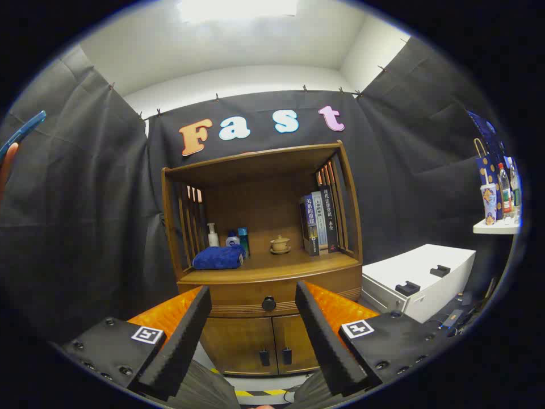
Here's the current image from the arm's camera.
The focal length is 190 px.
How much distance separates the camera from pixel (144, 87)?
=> 156.0 cm
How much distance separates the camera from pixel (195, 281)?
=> 49.3 cm
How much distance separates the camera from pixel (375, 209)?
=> 122.1 cm
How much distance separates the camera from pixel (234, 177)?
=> 78.1 cm
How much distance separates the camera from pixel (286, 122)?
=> 137.7 cm
